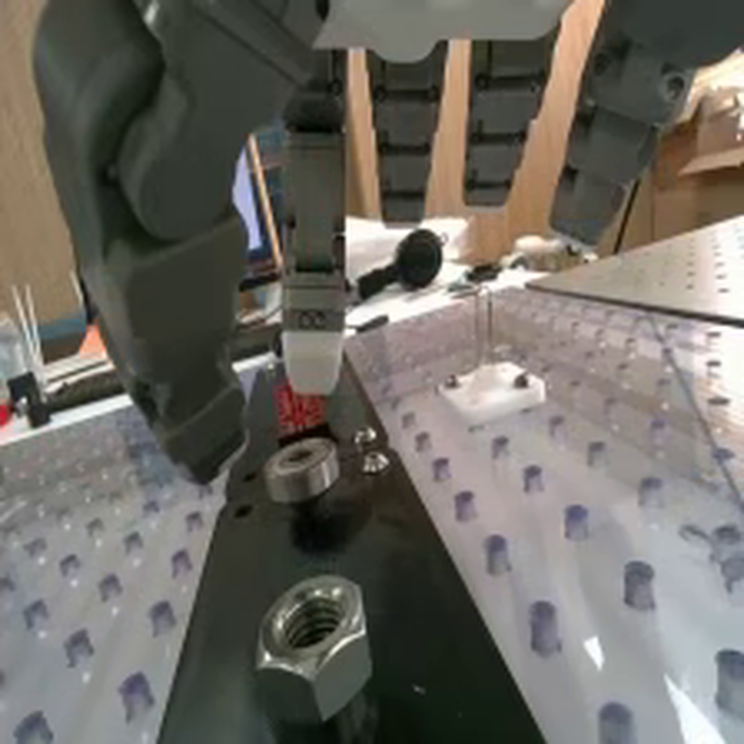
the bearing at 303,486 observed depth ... 13.7 centimeters
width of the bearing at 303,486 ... 2.2 centimeters
